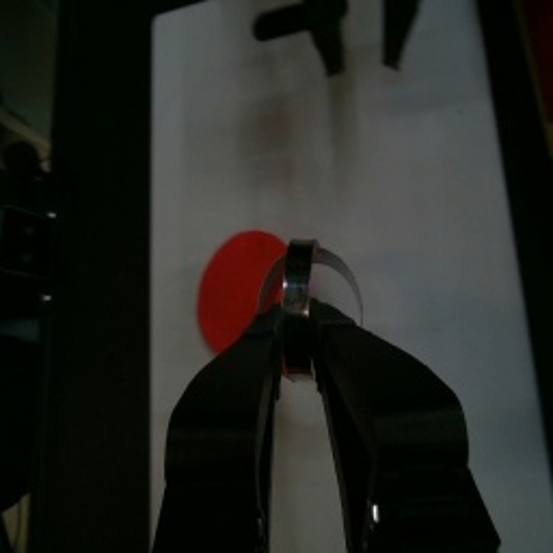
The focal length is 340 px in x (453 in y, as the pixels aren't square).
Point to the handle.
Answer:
(299,292)

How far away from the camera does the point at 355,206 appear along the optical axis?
24.9cm

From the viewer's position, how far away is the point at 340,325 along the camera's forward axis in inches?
4.49

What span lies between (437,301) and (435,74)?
128mm

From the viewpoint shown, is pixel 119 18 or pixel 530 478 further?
pixel 119 18

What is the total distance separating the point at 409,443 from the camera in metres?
0.070

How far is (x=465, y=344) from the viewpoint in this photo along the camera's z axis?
0.723ft

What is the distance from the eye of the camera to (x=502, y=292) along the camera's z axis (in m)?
0.220

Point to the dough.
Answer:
(238, 292)

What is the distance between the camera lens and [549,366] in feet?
0.693

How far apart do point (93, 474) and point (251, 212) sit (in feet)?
0.663

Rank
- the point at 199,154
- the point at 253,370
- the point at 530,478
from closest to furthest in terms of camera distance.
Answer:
the point at 253,370, the point at 530,478, the point at 199,154

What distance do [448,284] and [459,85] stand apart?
112mm

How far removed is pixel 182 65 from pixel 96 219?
0.130 meters

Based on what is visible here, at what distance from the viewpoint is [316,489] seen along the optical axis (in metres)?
0.228

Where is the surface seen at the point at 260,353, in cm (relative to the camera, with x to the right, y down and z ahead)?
(-0.4, 1.7, 9.9)

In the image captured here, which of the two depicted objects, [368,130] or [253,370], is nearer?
[253,370]

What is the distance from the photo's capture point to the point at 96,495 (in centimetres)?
26.6

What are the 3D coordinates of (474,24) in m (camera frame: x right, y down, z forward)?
(0.150, -0.142, 0.252)
